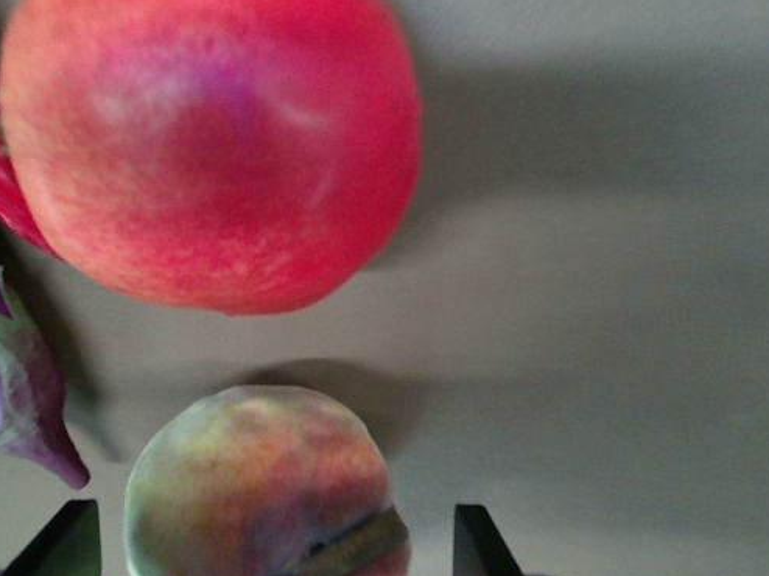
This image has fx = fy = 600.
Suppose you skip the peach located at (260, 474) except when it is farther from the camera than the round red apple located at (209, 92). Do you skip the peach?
no

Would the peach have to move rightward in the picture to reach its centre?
yes

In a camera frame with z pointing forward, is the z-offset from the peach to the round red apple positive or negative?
negative

